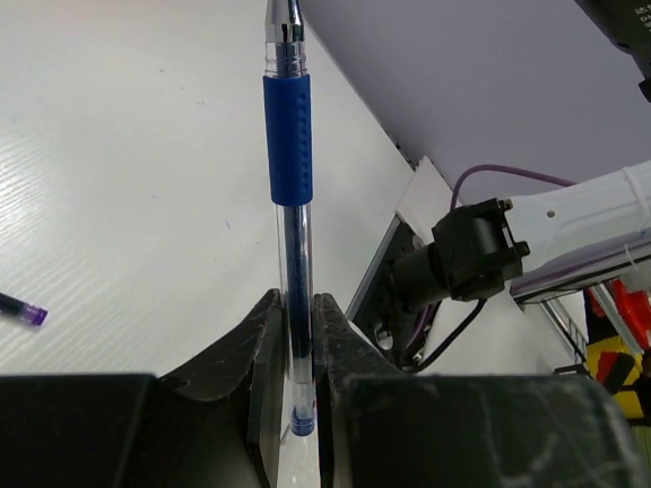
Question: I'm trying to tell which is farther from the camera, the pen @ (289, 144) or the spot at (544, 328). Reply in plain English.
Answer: Probably the spot at (544, 328).

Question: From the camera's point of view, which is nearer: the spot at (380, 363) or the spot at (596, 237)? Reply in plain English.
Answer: That's the spot at (380, 363).

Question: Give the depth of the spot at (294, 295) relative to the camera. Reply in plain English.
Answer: Its depth is about 11.9 centimeters.

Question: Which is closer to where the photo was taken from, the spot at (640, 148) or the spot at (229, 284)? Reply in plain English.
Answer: Looks like the spot at (229, 284).

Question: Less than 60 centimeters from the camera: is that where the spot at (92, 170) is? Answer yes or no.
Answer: yes

